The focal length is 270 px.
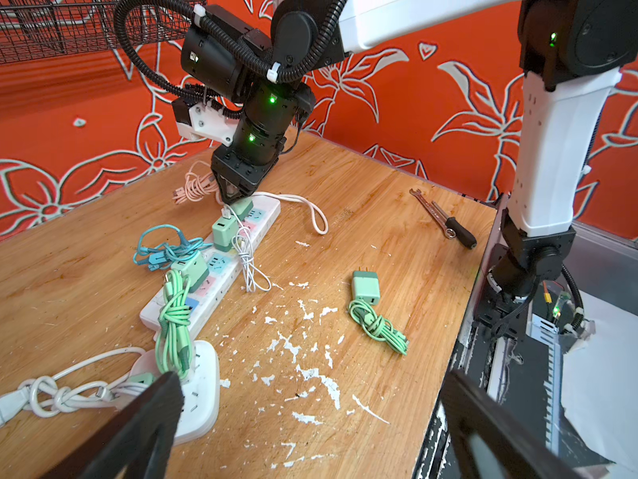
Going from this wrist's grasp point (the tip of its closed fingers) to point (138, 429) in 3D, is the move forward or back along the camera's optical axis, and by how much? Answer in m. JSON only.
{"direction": "back", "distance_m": 0.023}

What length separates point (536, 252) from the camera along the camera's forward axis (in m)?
0.392

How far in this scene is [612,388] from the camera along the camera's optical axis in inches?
15.19

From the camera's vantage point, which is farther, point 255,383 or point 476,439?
point 255,383

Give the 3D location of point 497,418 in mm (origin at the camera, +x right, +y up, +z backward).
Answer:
(47, -44, -73)

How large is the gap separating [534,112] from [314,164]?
0.495 meters

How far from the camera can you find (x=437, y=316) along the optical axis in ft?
1.439

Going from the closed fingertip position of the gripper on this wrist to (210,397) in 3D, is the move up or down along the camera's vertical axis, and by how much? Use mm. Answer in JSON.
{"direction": "down", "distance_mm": 120}

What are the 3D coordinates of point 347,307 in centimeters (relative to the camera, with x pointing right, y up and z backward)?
(4.6, -10.1, -43.6)

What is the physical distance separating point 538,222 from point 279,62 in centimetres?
38.0

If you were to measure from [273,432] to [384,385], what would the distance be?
5.87 inches

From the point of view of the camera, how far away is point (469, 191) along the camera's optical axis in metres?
0.750

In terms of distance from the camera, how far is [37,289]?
410mm

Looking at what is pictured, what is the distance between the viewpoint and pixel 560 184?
33.5 centimetres

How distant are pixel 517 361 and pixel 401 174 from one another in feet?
1.528

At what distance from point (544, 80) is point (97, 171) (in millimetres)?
769

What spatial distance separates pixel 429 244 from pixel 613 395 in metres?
0.308

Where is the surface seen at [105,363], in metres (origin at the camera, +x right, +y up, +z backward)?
(-0.281, -0.151, -0.350)

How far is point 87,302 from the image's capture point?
1.327ft

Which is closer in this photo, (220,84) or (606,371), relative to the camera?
(220,84)

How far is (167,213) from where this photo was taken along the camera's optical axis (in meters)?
0.549

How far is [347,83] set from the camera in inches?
30.77

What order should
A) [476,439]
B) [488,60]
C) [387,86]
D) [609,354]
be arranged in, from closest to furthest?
1. [476,439]
2. [609,354]
3. [488,60]
4. [387,86]

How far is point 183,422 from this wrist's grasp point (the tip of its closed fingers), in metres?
0.276

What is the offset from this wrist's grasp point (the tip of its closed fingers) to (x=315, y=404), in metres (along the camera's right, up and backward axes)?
(-0.002, -0.143, -0.245)

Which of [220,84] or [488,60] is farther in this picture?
[488,60]

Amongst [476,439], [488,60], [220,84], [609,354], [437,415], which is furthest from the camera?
[488,60]
